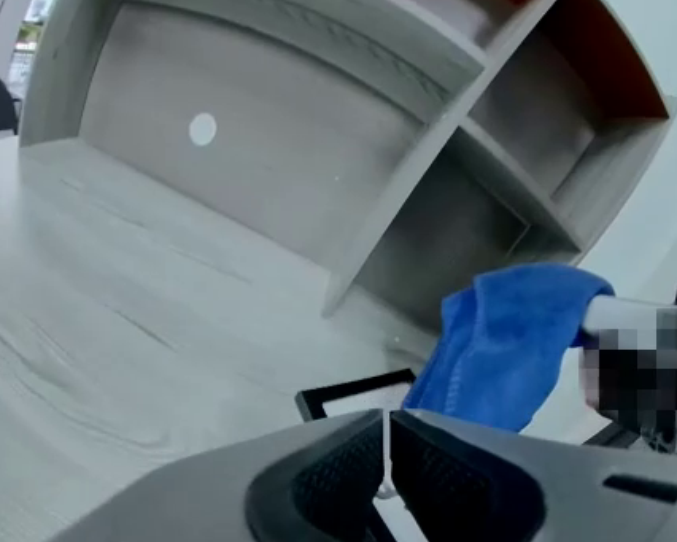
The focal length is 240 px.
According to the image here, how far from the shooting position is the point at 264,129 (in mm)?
337

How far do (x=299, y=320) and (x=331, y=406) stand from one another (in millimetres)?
112

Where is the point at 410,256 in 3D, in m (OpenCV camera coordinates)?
(0.121, -0.026, 0.395)

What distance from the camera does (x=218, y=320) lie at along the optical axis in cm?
21.6

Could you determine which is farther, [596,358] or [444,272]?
[444,272]

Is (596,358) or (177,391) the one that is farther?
(177,391)

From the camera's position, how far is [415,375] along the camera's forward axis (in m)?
0.264

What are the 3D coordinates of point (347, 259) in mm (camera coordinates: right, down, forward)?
(11, -15, 328)

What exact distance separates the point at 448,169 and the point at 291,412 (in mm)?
376

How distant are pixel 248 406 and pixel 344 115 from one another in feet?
1.181

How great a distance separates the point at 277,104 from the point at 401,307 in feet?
1.275

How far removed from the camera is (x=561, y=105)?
0.253 m

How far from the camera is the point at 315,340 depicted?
25.5cm

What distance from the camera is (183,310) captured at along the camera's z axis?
20.4cm

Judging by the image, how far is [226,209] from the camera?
38.8 centimetres

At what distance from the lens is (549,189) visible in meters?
0.318

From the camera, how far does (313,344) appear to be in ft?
0.816

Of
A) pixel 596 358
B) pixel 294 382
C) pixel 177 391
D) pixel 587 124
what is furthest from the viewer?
pixel 587 124

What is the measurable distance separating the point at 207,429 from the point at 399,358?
235 mm

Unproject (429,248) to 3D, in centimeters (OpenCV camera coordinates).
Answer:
(15.3, -4.0, 38.7)

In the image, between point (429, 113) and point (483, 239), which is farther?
point (483, 239)

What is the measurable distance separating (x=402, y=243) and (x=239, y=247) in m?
0.250

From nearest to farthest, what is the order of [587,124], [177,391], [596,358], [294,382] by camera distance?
[596,358], [177,391], [294,382], [587,124]
